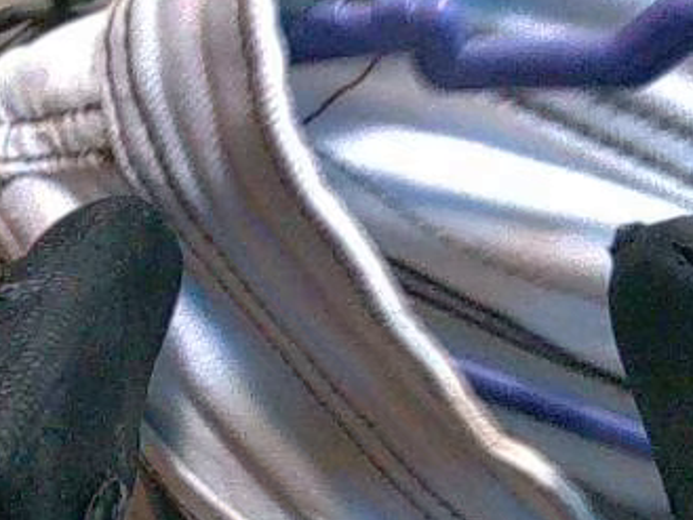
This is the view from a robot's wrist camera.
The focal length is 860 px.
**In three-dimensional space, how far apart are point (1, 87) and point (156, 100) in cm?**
4.5 cm

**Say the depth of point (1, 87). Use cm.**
13.4 cm

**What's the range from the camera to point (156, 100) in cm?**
10.3 cm

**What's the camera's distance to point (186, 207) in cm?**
10.7 cm

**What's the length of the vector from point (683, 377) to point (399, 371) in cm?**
3.3 cm

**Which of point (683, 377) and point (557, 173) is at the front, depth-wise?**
point (683, 377)

